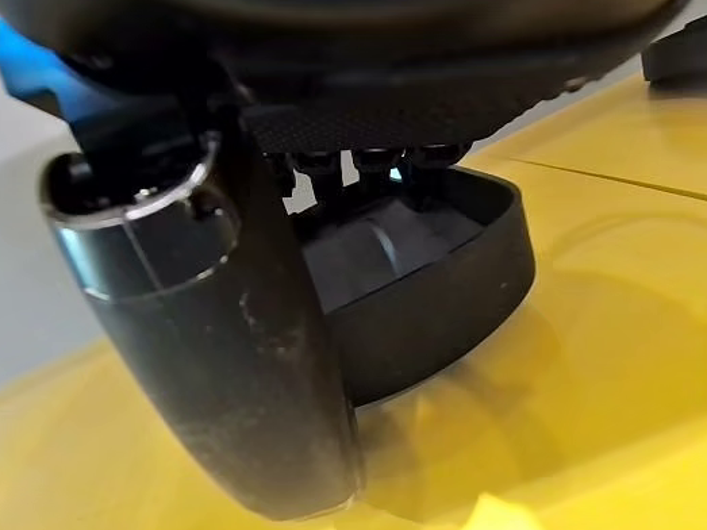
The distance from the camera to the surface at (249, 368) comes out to 2.4 inches.
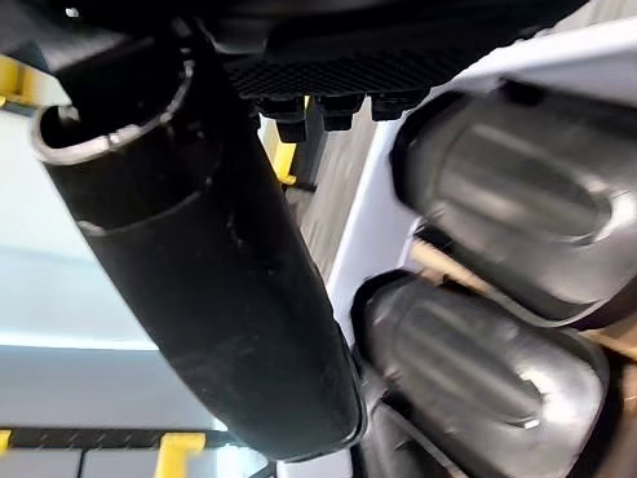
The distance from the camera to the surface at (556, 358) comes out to 11.0 inches.
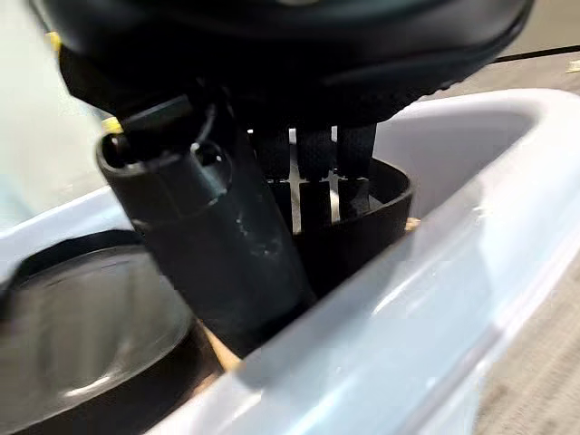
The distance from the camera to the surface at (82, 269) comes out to 11.9 inches.
